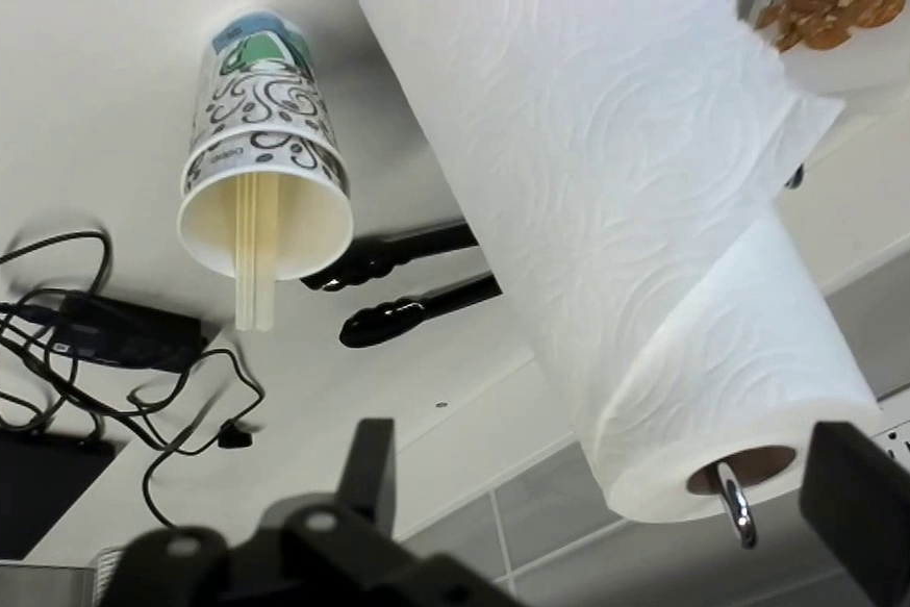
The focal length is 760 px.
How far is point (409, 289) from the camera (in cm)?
70.6
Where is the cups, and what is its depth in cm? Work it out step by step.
Location: (262, 125)
Edges: (191, 141), (337, 150)
Size in the image = √((337 − 191)² + (150 − 141)²) = 146 px
Physical size ≈ 7.2 cm
Depth = focal length × physical size ÷ size in the image = 760 × 7.2 ÷ 146 = 37.5 cm
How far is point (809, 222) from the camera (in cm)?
64.6
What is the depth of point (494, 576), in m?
0.854
